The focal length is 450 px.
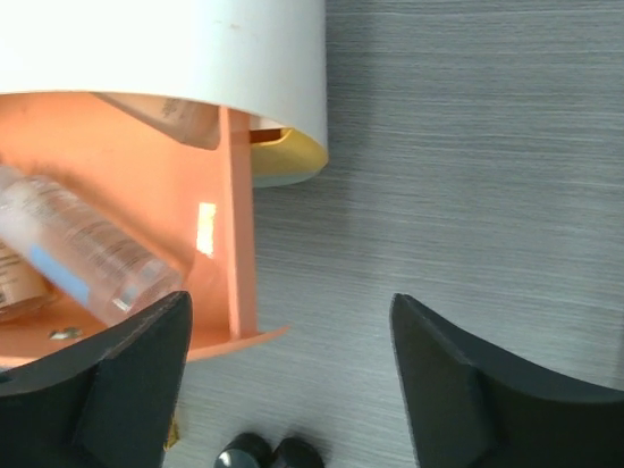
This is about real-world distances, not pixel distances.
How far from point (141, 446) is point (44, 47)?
0.148 meters

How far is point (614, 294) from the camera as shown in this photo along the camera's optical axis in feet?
1.094

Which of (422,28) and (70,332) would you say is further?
(422,28)

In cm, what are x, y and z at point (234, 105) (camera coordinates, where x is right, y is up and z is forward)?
(-3.3, 5.4, 18.7)

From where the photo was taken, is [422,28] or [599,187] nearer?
[599,187]

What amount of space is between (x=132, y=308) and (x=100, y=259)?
2.9cm

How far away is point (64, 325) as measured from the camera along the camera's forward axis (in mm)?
233

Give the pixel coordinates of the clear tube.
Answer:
(74, 253)

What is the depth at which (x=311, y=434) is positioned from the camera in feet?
1.286

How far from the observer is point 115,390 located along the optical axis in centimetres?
8.8

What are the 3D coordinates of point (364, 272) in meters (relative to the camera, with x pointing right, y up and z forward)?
(0.045, -0.033, 0.381)

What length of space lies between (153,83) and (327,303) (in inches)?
10.25

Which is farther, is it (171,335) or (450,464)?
(171,335)

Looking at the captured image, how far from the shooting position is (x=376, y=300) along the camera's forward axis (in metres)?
0.378

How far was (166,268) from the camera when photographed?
215mm

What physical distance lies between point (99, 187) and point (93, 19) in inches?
3.89

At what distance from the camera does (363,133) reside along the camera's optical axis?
382mm

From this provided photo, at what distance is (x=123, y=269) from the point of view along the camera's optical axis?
0.669 feet
